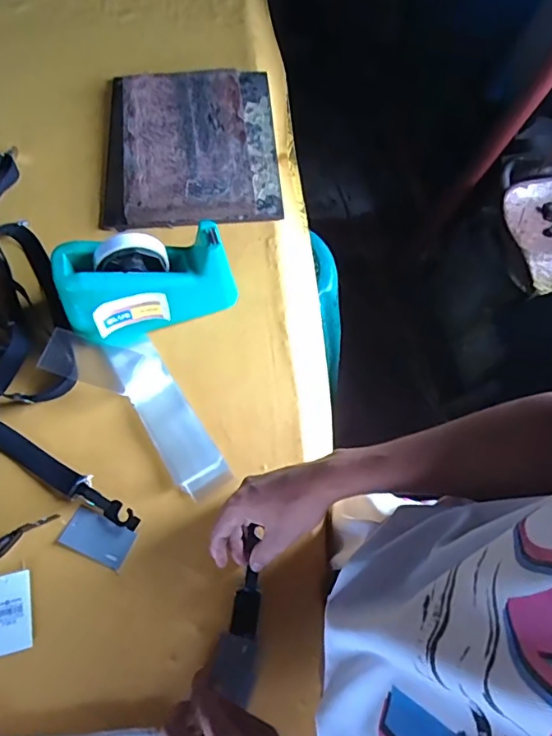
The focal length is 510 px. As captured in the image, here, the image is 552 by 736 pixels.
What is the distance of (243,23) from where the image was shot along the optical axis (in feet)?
2.897

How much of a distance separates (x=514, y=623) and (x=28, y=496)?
1.605 ft

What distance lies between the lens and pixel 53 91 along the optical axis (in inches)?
32.28

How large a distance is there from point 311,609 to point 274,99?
726mm

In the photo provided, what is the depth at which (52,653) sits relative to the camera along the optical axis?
48.4 centimetres

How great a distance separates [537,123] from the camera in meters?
1.435

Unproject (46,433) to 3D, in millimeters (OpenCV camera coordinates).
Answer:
(-259, 74, 572)

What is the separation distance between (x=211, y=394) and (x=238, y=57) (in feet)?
2.043

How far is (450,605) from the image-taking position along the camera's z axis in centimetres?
27.3

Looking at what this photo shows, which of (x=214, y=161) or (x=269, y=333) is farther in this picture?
(x=214, y=161)

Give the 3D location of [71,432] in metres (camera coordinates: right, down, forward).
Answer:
(-0.231, 0.073, 0.574)

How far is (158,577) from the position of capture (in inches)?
20.44

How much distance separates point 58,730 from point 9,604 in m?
0.123

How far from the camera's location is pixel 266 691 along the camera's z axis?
18.71 inches

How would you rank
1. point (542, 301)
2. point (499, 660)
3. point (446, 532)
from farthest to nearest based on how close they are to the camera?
point (542, 301) > point (446, 532) > point (499, 660)

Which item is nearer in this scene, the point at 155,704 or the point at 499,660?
the point at 499,660

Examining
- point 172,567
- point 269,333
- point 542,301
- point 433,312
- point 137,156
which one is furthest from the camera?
point 433,312

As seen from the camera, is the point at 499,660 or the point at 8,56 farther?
the point at 8,56

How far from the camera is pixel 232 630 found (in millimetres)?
496

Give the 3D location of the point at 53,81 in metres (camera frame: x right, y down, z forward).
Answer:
(-0.363, -0.468, 0.828)

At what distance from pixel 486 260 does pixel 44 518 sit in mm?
1179

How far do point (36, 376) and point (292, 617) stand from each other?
39.0cm

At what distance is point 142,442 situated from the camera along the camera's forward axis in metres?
0.570
